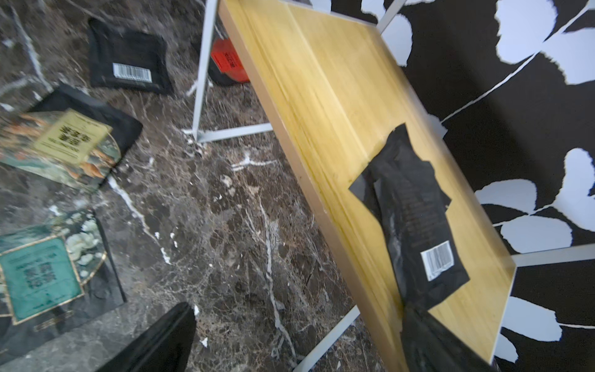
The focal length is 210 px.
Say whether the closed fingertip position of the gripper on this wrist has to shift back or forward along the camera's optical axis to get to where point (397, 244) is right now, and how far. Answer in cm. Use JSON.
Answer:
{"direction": "forward", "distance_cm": 2.4}

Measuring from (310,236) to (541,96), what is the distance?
1.291 feet

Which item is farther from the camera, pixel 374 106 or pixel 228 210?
pixel 228 210

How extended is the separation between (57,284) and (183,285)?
0.09 meters

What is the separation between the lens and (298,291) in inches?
10.31

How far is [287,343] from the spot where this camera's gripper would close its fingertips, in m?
0.18

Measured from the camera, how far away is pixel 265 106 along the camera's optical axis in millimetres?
129

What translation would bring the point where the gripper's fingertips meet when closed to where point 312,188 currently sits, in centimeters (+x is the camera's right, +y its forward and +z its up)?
(1.0, 2.2, 5.2)

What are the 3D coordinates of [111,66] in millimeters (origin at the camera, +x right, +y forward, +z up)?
(-213, 242, 135)

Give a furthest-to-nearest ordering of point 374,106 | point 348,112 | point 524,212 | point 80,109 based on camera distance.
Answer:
point 524,212 → point 80,109 → point 374,106 → point 348,112

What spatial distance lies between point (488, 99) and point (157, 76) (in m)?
0.51

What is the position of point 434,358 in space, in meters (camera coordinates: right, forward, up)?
(0.047, 0.070, -0.053)

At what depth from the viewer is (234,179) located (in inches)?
10.73

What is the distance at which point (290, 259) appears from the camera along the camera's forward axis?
27.2 cm

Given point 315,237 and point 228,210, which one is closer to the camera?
point 228,210

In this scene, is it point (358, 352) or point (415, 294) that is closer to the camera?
point (415, 294)

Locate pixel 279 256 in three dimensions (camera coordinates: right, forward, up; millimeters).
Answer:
(-19, 266, -77)

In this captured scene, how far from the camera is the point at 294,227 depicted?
29.0cm

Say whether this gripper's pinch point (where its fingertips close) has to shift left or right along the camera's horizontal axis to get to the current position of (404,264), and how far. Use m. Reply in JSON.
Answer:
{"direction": "right", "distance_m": 0.061}

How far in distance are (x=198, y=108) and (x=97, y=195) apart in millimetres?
124

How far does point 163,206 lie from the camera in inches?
8.76

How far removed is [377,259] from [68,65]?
0.35 m

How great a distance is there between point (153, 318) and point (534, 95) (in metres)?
0.56

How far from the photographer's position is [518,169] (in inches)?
13.51

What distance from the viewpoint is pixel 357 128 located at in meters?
0.16

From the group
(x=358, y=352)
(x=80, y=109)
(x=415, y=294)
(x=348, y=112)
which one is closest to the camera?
(x=415, y=294)

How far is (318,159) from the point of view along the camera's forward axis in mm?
126
